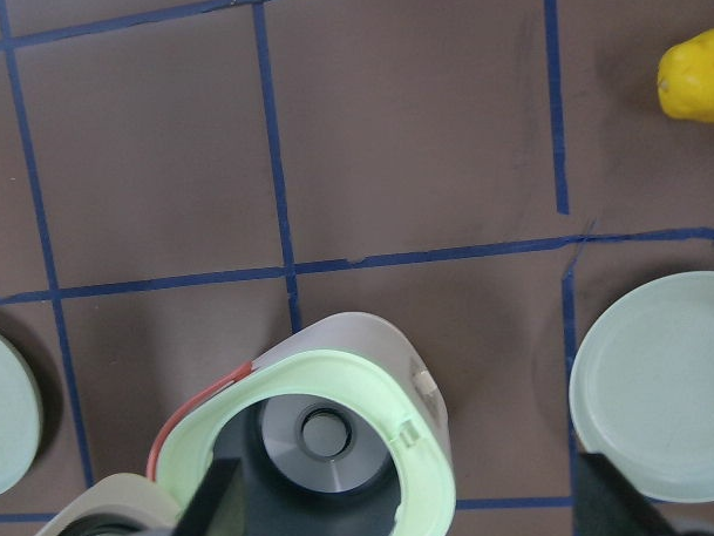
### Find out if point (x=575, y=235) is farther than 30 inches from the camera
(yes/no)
No

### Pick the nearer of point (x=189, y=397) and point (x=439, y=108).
Point (x=439, y=108), I think.

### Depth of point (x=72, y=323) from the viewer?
I'd estimate 21.4 inches.

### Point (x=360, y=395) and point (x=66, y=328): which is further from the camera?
That would be point (x=66, y=328).

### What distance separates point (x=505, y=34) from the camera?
Estimated at 17.2 inches.

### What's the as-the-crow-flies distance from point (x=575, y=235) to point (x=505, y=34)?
Approximately 6.9 inches.

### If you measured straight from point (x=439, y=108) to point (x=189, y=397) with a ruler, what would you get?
Looks like 14.2 inches.

